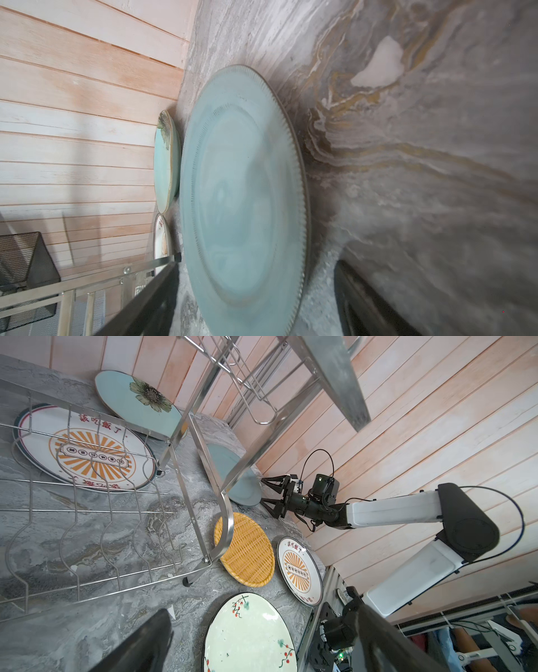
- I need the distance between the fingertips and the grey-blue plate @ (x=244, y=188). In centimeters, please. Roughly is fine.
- 7 centimetres
